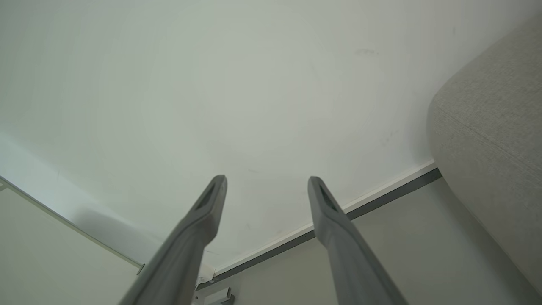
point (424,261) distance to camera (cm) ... 48.2
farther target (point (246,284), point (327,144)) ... point (246,284)
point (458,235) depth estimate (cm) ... 46.5
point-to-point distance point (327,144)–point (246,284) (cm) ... 70.6
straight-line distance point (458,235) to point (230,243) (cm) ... 75.3
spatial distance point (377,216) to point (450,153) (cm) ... 38.8
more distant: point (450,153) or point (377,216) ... point (377,216)
